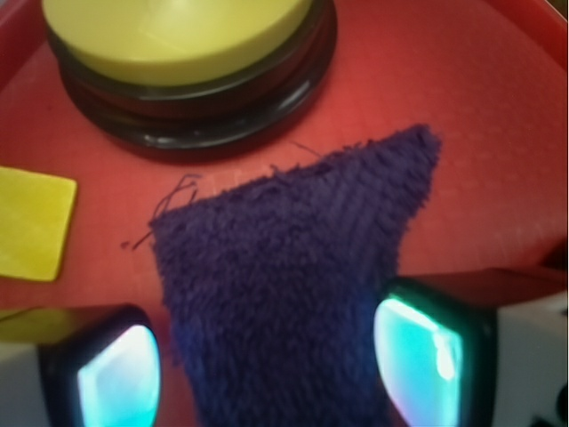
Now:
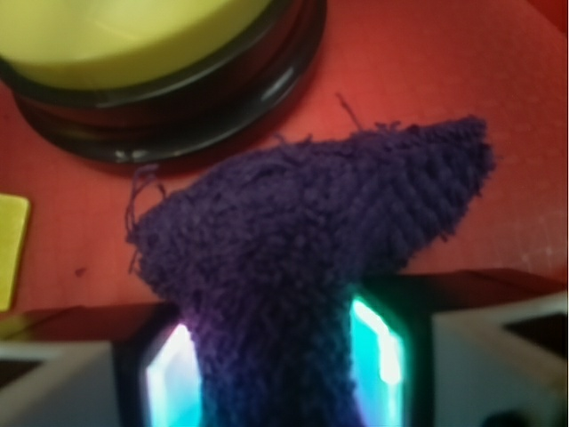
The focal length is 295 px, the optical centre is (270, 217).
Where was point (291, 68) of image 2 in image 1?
[307, 81]
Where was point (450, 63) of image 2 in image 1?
[436, 76]
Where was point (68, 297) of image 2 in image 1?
[113, 266]
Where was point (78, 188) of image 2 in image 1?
[122, 173]
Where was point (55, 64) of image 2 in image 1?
[126, 65]
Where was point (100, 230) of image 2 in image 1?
[142, 209]
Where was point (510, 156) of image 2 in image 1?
[485, 152]
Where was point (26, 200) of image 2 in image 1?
[73, 182]
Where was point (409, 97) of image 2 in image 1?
[402, 103]
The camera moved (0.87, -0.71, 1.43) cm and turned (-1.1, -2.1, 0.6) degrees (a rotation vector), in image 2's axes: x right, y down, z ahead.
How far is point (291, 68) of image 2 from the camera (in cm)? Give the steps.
Same point in image 1: (307, 81)
Lens distortion: small
Corrected for the turn = (307, 81) rotated by (1.1, 2.1, -0.6) degrees = (317, 73)
Disparity in x = 317 - 291 = 26 px
Pixels from centre = 317 - 270 = 47 px
Depth = (focal length × move right - pixels from centre × move ahead) / disparity = (295 × 0.87 - 47 × 1.43) / 26 = (256.65 - 67.21) / 26 = 189.44 / 26 = 7.3 cm
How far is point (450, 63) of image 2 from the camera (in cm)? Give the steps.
Same point in image 1: (436, 76)
Lens distortion: too large to triangulate
Depth ≈ 7.8 cm
